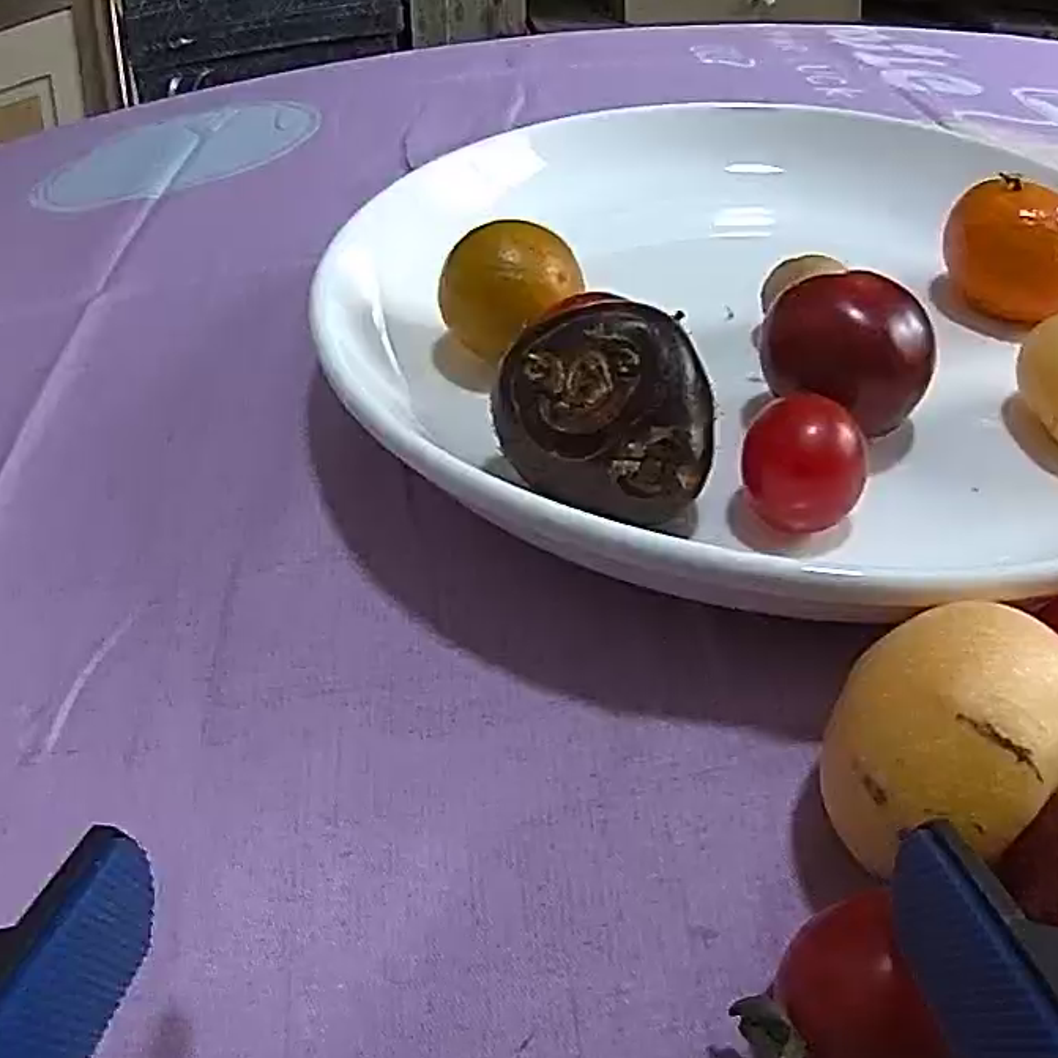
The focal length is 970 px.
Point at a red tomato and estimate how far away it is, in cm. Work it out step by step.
Pixel: (804, 462)
Opposite edges: (804, 394), (804, 533)
Size in the image = 533 - 394 = 139 px
Physical size ≈ 2.8 cm
Distance = focal length * physical size / size in the image = 970 * 2.8 / 139 = 19.5 cm
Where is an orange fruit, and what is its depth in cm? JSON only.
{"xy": [1014, 242], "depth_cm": 23.8}
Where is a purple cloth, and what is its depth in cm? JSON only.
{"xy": [16, 533], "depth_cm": 23.7}
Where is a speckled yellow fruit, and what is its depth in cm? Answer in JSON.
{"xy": [962, 718], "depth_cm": 12.2}
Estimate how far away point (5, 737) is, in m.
0.186
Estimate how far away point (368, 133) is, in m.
0.454
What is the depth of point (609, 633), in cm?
19.6
